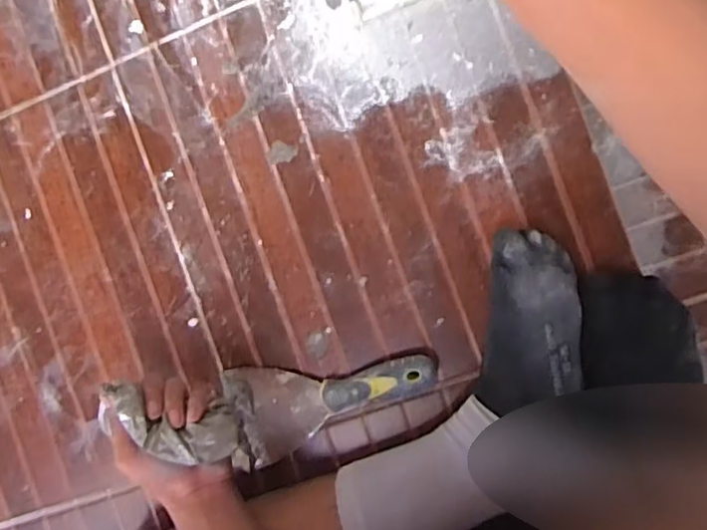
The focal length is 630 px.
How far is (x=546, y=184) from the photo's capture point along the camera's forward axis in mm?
568

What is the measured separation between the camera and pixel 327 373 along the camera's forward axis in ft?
1.991

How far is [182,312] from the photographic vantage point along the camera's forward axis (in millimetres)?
627

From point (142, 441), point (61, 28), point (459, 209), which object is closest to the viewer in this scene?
point (142, 441)

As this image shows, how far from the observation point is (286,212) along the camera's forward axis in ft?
1.991

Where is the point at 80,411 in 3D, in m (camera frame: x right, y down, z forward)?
(-0.279, 0.150, 0.646)

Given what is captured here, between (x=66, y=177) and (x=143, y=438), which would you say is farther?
(x=66, y=177)

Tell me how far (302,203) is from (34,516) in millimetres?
438

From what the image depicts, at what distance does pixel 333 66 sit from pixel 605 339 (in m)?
0.346

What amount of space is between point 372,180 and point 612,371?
0.878ft

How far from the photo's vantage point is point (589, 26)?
0.595 ft

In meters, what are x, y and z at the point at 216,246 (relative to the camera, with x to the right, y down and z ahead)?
(-0.134, -0.018, 0.618)

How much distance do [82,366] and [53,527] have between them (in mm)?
171

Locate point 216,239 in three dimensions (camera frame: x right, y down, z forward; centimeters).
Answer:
(-13.3, -2.5, 61.8)

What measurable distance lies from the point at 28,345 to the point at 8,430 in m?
0.095

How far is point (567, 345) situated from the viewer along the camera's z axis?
531 millimetres

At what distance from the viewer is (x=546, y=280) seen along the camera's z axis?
53.1 cm

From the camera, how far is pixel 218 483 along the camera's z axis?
52.9 cm

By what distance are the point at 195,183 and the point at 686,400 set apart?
1.524 ft

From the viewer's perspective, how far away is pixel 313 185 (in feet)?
1.971

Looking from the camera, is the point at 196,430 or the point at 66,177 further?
the point at 66,177

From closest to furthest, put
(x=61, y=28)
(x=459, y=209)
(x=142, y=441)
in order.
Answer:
1. (x=142, y=441)
2. (x=459, y=209)
3. (x=61, y=28)

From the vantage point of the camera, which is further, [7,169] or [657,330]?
[7,169]
